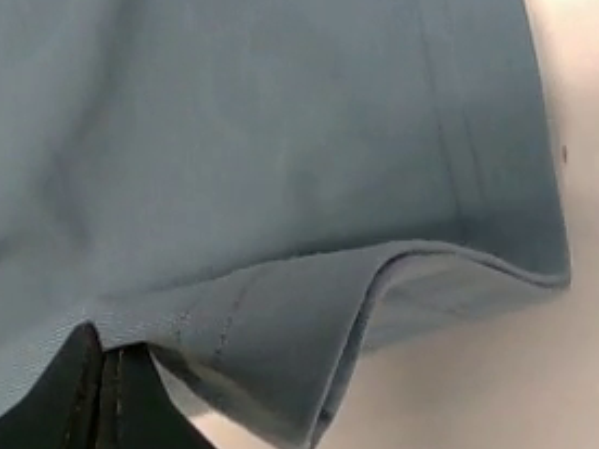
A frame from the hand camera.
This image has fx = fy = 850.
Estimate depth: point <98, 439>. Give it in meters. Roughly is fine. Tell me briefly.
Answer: The distance between the lens and point <98, 439> is 0.09 m.
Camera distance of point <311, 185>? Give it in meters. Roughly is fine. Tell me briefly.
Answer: The distance from the camera to point <311, 185> is 0.23 m.
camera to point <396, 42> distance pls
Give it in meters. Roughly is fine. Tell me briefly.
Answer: Point <396, 42> sits 0.22 m from the camera.
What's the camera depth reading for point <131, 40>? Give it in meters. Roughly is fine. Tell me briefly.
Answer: Point <131, 40> has a depth from the camera of 0.22 m.
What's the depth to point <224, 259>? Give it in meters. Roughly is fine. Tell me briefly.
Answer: Along the camera's viewing axis, point <224, 259> is 0.24 m out.
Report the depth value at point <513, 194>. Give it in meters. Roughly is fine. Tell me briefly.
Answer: Measured from the camera, point <513, 194> is 0.22 m away.
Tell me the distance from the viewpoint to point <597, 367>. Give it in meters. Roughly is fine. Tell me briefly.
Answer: The camera is separated from point <597, 367> by 0.23 m.
